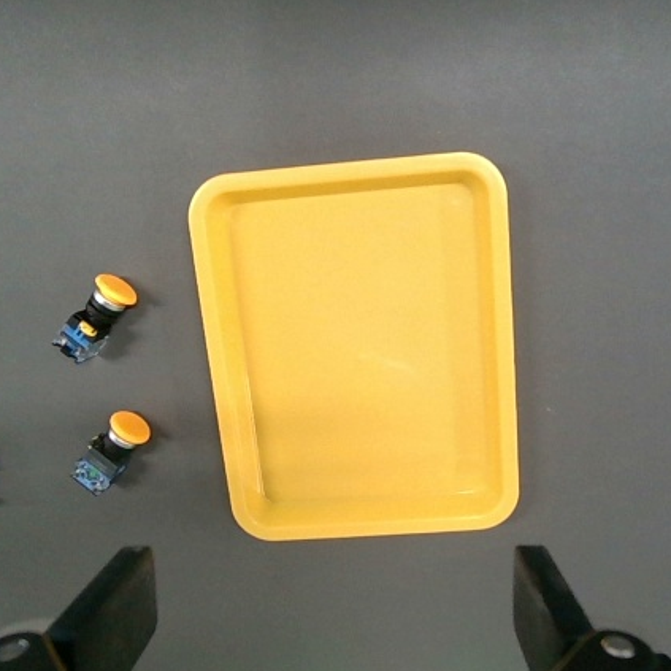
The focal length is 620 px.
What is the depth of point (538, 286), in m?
0.54
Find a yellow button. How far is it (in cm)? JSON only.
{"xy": [127, 424], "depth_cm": 57.4}
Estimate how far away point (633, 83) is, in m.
0.50
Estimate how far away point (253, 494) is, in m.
0.58
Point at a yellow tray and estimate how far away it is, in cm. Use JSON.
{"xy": [352, 278], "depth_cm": 54.6}
